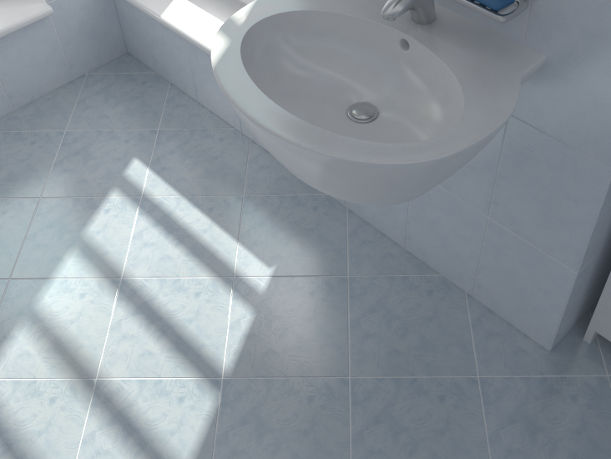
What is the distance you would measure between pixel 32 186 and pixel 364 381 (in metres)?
1.30

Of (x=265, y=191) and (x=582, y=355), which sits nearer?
(x=582, y=355)

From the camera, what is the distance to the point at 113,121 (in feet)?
8.77

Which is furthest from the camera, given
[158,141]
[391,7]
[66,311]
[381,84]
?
[158,141]

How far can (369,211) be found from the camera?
88.5 inches

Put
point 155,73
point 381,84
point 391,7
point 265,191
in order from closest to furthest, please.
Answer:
point 391,7, point 381,84, point 265,191, point 155,73

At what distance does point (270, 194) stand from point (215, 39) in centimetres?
93

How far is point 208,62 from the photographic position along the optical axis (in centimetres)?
249

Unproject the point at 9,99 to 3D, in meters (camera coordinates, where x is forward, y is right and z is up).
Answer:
(2.70, -1.07, 0.47)

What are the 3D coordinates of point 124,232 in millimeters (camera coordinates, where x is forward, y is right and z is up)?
(2314, -561, -10)

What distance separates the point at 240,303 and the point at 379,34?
90cm

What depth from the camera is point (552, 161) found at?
5.15ft

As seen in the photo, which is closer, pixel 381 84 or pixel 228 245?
pixel 381 84

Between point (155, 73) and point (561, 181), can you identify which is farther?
point (155, 73)

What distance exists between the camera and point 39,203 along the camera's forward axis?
2.42 meters

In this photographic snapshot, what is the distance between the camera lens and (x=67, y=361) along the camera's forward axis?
2.01 m

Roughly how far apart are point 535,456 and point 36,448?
47.8 inches

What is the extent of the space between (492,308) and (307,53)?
897 mm

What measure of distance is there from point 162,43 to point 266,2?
1.17 metres

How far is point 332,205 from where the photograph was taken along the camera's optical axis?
2349 mm

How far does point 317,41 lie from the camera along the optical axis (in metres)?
1.62

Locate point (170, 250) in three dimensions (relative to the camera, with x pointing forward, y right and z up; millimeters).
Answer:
(2256, -408, -63)

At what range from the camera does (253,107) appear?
1364 mm
